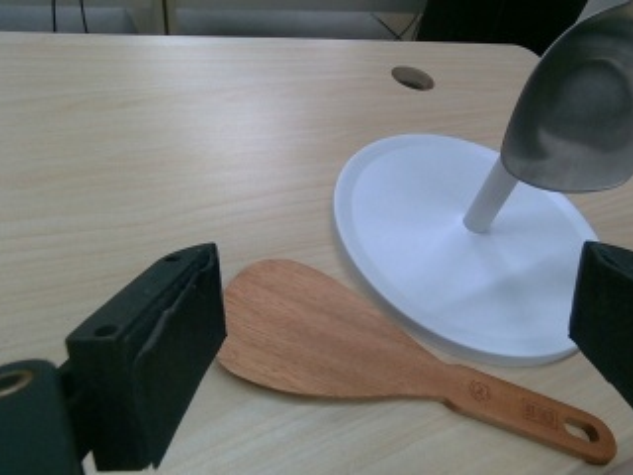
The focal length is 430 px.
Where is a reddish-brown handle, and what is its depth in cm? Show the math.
Pixel: (485, 398)
Edge pixels: (446, 382), (616, 448)
Size in pixels = sqrt((616 - 446)^2 + (448 - 382)^2) = 182 px
Actual size ≈ 9.3 cm
Distance from the camera = focal length * actual size / size in pixels = 430 * 9.3 / 182 = 22.0 cm
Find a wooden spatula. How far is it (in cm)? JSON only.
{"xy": [313, 343], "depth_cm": 22.1}
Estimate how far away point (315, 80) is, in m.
0.41
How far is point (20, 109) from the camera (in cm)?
29.2
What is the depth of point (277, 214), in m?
0.28
